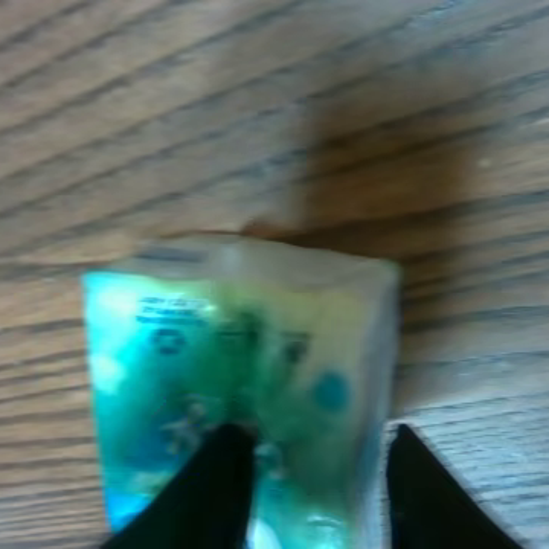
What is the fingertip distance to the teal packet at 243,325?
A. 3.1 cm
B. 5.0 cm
A. 3.1 cm
